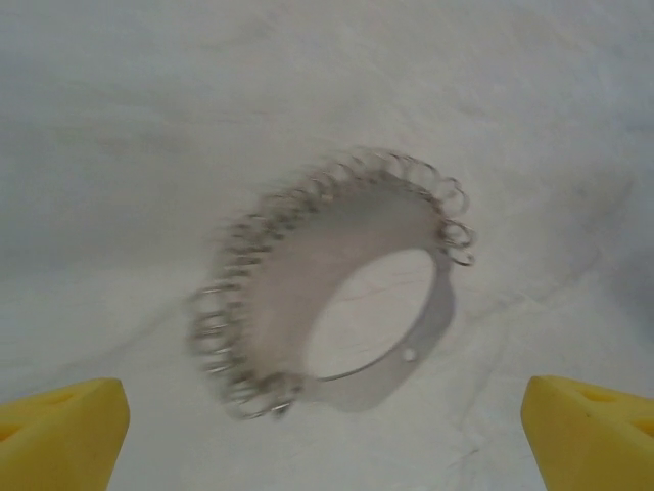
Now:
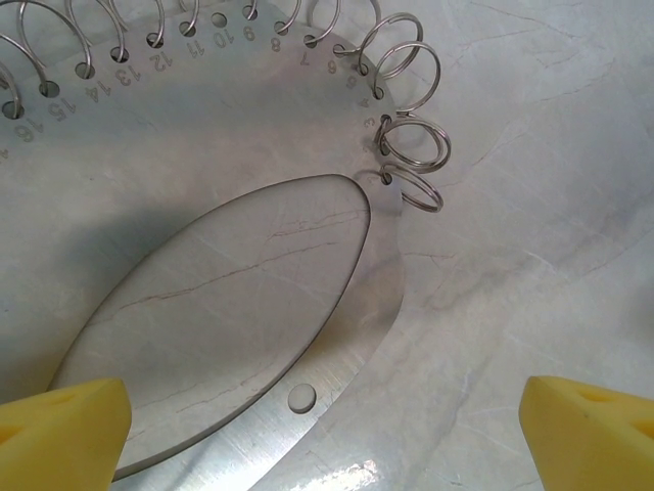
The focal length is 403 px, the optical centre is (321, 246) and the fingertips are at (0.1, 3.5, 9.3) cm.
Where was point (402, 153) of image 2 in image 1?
[450, 238]
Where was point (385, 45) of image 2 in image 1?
[440, 189]
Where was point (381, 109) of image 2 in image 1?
[439, 218]
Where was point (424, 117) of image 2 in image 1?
[460, 221]
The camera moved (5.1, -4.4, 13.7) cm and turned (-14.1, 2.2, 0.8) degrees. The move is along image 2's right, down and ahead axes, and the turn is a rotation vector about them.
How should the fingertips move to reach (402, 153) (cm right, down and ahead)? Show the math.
Same point in image 1: (450, 238)
Lens distortion: small
Without the rotation = (450, 238) rotated by (14.1, -2.2, -0.8) degrees = (437, 135)
Parallax in x = 437 - 402 = 35 px
Pixels from centre = 437 - 321 = 116 px
Depth = (focal length * move right - pixels from centre * move ahead) / parallax = (403 * 5.1 - 116 * 13.7) / 35 = (2055.3 - 1589.2) / 35 = 466.1 / 35 = 13.3 cm
Right of the camera = (x - centre x) * depth / focal length = (402 - 321) * 13.3 / 403 = 2.7 cm
Down from the camera = (y - centre y) * depth / focal length = (153 - 246) * 13.3 / 403 = -3.1 cm
Offset = (right, down, depth) - fingertips = (2.7, -3.1, 13.3) - (0.1, 3.5, 9.3) = (2.6, -6.6, 4.0) cm
Is that point where the fingertips would close? no
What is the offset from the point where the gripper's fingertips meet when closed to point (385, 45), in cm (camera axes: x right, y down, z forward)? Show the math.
Same point in image 1: (440, 189)
Lens distortion: small
Without the rotation = (440, 189) rotated by (14.1, -2.2, -0.8) degrees = (429, 81)
Parallax in x = 429 - 385 = 44 px
Pixels from centre = 429 - 321 = 108 px
Depth = (focal length * move right - pixels from centre * move ahead) / parallax = (403 * 5.1 - 108 * 13.7) / 44 = (2055.3 - 1479.6) / 44 = 575.7 / 44 = 13.1 cm
Right of the camera = (x - centre x) * depth / focal length = (385 - 321) * 13.1 / 403 = 2.1 cm
Down from the camera = (y - centre y) * depth / focal length = (45 - 246) * 13.1 / 403 = -6.5 cm
Offset = (right, down, depth) - fingertips = (2.1, -6.5, 13.1) - (0.1, 3.5, 9.3) = (2.0, -10.0, 3.8) cm
Is that point where the fingertips would close? no
